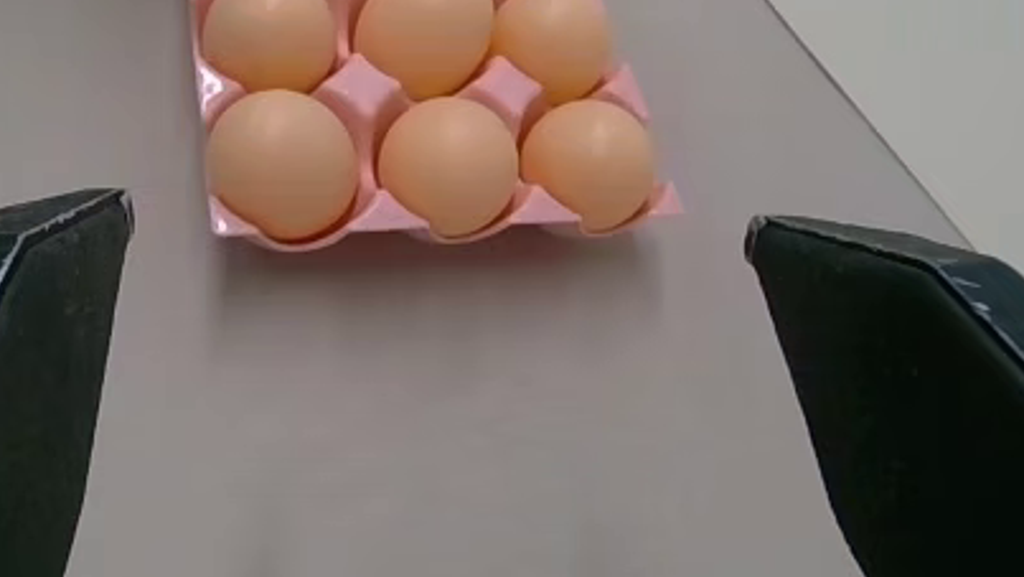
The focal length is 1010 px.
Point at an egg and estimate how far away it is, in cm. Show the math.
Location: (448, 158)
Endpoints: (404, 114), (502, 213)
Span in pixels = √((502 - 404)² + (213 - 114)²) = 139 px
True span ≈ 3.9 cm
Distance from the camera = focal length · true span / span in pixels = 1010 · 3.9 / 139 = 28.3 cm
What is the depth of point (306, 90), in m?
0.290
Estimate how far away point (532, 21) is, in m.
0.313
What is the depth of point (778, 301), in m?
0.098
